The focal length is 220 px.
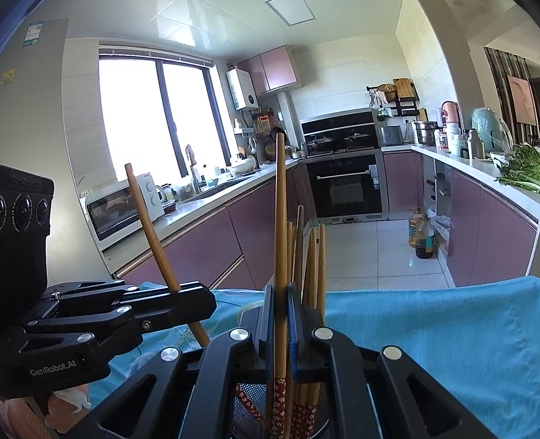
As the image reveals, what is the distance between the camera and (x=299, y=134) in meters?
2.691

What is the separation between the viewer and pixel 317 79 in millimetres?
2358

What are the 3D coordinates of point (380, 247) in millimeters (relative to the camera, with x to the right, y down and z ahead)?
(942, 226, 1732)

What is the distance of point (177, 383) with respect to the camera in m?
0.053

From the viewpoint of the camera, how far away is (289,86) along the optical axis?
2351mm

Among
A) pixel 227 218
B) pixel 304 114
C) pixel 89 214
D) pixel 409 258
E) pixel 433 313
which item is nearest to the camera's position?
pixel 433 313

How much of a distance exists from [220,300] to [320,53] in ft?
9.765

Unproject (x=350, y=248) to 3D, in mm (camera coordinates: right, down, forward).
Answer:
(706, 250, 1858)

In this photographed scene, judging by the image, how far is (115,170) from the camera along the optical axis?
3.954ft

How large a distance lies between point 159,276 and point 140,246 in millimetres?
137

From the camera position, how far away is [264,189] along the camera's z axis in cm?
164.4

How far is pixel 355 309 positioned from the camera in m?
0.283

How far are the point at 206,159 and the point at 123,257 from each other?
65.38 inches

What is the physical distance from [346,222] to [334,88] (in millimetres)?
1658

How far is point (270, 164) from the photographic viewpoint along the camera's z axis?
2.490 m

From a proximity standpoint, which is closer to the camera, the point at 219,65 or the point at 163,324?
the point at 163,324

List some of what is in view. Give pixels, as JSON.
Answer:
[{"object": "mesh holder", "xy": [248, 421]}]

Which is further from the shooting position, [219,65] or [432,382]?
[219,65]
